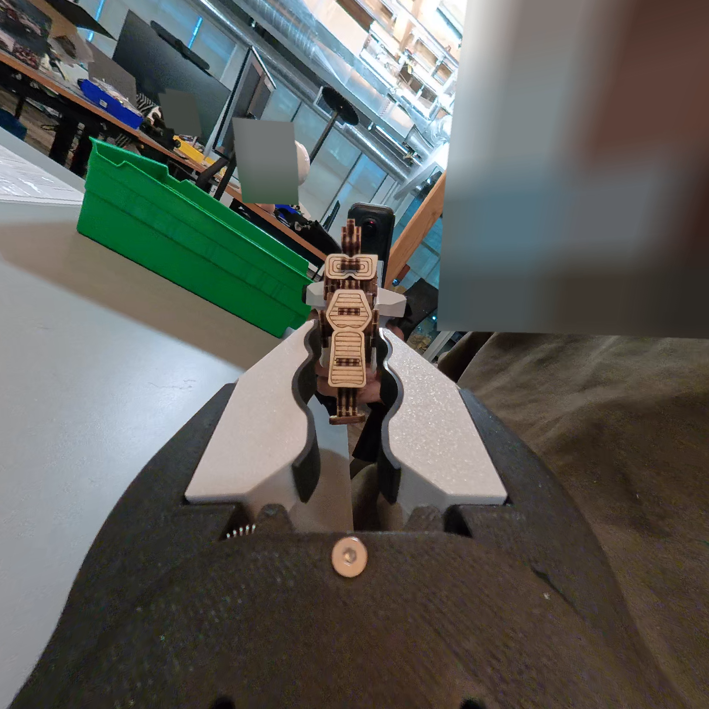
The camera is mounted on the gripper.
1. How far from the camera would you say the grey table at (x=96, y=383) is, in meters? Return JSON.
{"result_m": 0.194}
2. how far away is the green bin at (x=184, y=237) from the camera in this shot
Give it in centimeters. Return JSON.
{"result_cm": 36.3}
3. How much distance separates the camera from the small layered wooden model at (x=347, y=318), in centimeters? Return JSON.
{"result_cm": 12.5}
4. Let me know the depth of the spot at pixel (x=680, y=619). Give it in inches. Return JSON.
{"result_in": 4.4}
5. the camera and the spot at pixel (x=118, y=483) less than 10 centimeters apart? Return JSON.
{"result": false}
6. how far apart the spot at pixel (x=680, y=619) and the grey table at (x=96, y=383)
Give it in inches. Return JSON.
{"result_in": 12.3}
